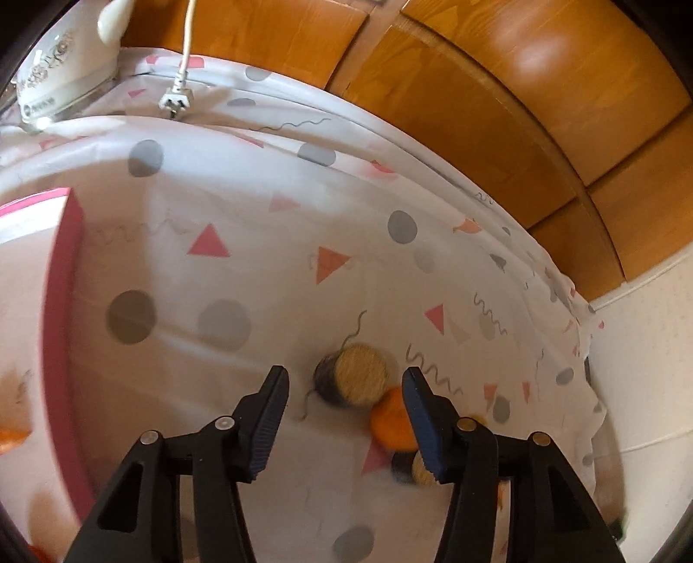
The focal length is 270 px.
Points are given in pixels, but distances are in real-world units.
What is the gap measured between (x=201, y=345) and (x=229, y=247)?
62 mm

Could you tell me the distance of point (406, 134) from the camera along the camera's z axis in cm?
26.9

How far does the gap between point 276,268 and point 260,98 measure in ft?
0.687

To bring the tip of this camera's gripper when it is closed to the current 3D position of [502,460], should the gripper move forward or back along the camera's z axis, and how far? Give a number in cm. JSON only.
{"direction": "back", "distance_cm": 6.9}

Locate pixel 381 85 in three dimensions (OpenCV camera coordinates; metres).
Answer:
(0.042, -0.247, 0.226)

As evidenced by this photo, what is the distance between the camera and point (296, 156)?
17.8cm

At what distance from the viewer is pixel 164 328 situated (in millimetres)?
115

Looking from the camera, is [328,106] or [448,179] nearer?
[328,106]

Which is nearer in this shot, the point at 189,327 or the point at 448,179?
the point at 189,327

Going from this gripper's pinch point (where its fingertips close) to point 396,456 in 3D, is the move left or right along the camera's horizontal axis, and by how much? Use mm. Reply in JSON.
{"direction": "right", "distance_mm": 33}

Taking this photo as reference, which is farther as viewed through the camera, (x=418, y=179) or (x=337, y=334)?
(x=418, y=179)

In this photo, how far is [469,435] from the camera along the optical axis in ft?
0.223

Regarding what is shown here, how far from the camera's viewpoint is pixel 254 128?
7.75 inches

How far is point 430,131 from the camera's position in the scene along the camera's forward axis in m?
0.269

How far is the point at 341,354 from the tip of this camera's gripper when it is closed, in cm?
0.9

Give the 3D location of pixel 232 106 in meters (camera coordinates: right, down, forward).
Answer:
(-0.114, -0.198, 0.198)

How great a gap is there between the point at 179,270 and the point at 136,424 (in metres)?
0.088

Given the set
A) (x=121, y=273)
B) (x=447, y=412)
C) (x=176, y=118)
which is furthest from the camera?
(x=176, y=118)

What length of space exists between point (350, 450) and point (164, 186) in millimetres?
208

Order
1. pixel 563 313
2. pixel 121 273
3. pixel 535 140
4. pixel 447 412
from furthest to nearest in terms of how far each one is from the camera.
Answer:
pixel 563 313 > pixel 535 140 > pixel 121 273 > pixel 447 412

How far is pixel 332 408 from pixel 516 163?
1.211ft

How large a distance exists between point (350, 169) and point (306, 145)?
0.133 ft

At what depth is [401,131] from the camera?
0.872 ft

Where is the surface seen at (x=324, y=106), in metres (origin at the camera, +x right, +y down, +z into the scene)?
(-0.022, -0.215, 0.235)

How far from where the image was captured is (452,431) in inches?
2.87

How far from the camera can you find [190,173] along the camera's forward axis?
5.82 inches

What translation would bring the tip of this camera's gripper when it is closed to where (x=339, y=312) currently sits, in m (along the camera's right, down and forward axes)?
(-0.003, -0.028, 0.042)
